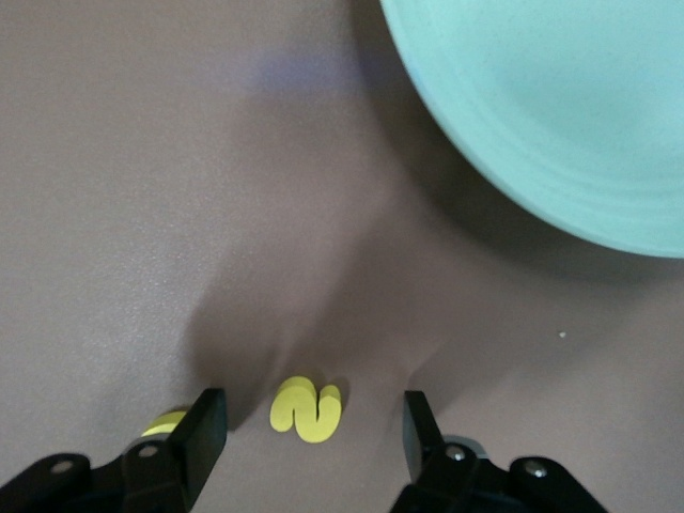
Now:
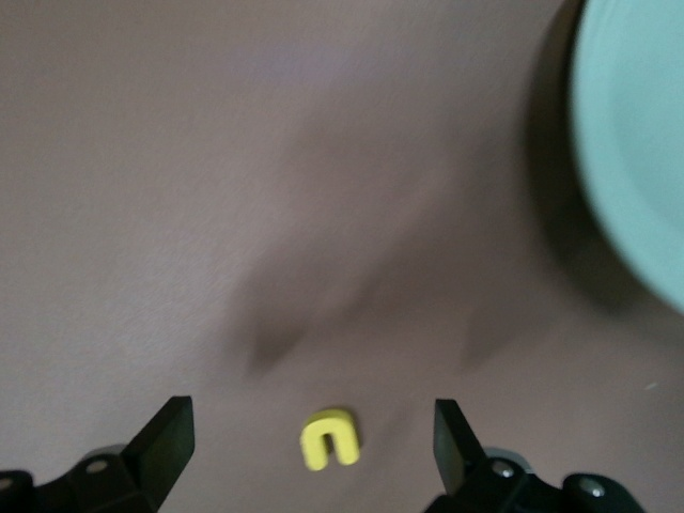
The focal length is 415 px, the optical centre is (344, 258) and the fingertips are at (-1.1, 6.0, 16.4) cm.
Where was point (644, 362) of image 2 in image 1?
[550, 309]
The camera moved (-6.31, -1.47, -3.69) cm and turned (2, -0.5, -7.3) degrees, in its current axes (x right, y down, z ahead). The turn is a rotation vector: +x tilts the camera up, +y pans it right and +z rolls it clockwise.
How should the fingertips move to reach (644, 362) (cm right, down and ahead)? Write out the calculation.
Match in image 1: (550, 309)
Lens distortion: small
With the camera's turn undone = (550, 309) rotated by (-2, 0.5, 7.3) degrees = (547, 350)
Parallax in x = 547 − 644 = -97 px
Pixels from centre = 547 − 344 = 203 px
Depth = (focal length × move right − pixels from centre × move ahead) ÷ parallax = (415 × (-6.31) − 203 × (-3.69)) ÷ (-97) = (-2618.65 − (-749.07)) ÷ (-97) = -1869.58 ÷ (-97) = 19.3 cm
Right of the camera ≈ 14.2 cm
Down from the camera ≈ 4.9 cm
Offset = (right, down, depth) − fingertips = (14.2, 4.9, 19.3) − (-1.1, 6.0, 16.4) = (15.3, -1.1, 2.9) cm
Would closing now pinch that exact spot? no
